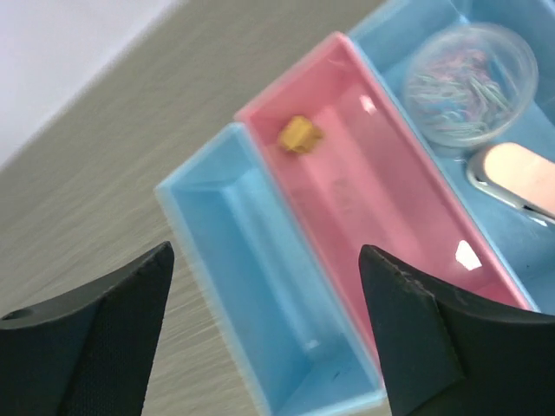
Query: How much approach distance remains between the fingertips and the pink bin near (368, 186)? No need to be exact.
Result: 8 cm
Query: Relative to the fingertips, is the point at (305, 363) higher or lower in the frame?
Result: lower
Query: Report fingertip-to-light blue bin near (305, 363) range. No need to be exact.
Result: 14 cm
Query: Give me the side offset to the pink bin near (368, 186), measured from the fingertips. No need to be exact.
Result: right by 7 cm
